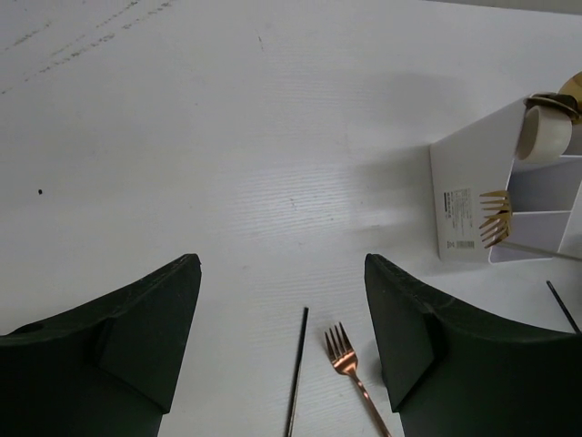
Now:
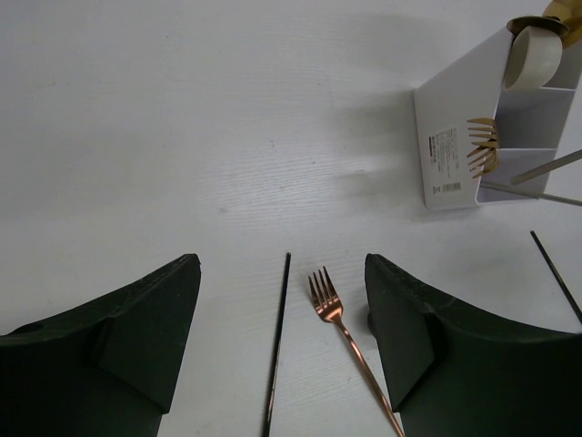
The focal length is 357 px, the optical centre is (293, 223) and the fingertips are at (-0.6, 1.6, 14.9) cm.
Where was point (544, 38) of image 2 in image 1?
[553, 118]
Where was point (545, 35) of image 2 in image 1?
[554, 115]
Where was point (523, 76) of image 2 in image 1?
[535, 150]
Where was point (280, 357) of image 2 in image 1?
[296, 409]
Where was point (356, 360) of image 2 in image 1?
[370, 411]
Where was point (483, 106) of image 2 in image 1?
[496, 173]
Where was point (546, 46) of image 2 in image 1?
[556, 126]
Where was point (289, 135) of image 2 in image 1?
[308, 193]
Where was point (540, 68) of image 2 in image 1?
[552, 145]
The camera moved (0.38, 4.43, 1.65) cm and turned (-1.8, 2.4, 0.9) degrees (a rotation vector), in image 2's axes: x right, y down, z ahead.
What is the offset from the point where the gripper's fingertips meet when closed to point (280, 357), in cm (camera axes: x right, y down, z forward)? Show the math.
In image 1: (296, 409)
Lens distortion: small
Without the rotation = (296, 409) rotated by (1.8, -2.4, -0.9) degrees = (284, 395)
Parallax in y = 395 - 357 = 38 px
Pixels from centre = 395 - 223 = 172 px
Depth = (focal length * move down - pixels from centre * move ahead) / parallax = (357 * 4.43 - 172 * 1.65) / 38 = (1581.51 - 283.8) / 38 = 1297.71 / 38 = 34.2 cm
Right of the camera = (x - centre x) * depth / focal length = (280 - 293) * 34.2 / 357 = -1.2 cm
Down from the camera = (y - centre y) * depth / focal length = (357 - 223) * 34.2 / 357 = 12.8 cm
From the fingertips = (right, down, depth) - fingertips = (-1.2, 12.8, 34.2) - (-0.6, 1.6, 14.9) = (-0.6, 11.2, 19.3) cm
Between the fingers? no
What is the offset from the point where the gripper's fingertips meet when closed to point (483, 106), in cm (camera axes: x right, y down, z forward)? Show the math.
In image 1: (496, 173)
Lens distortion: small
Without the rotation = (496, 173) rotated by (1.8, -2.4, -0.9) degrees = (477, 160)
Parallax in y = 160 - 106 = 54 px
Pixels from centre = 160 - 223 = -63 px
Depth = (focal length * move down - pixels from centre * move ahead) / parallax = (357 * 4.43 - (-63) * 1.65) / 54 = (1581.51 - (-103.95)) / 54 = 1685.46 / 54 = 31.2 cm
Right of the camera ≈ 16.8 cm
Down from the camera ≈ -10.4 cm
From the fingertips = (right, down, depth) - fingertips = (16.8, -10.4, 31.2) - (-0.6, 1.6, 14.9) = (17.4, -12.0, 16.3) cm
Between the fingers? no
